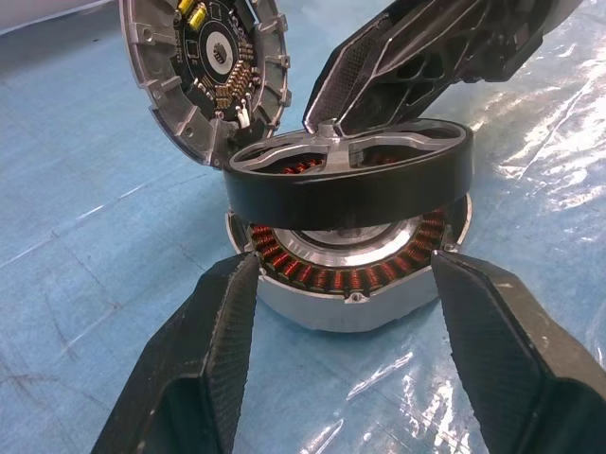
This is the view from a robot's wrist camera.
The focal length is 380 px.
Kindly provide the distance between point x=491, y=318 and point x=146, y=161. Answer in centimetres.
22.4
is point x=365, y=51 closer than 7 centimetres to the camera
No
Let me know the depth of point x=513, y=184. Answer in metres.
0.194
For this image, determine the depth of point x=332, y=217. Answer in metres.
0.093
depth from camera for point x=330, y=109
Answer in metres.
0.127
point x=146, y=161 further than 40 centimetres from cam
No
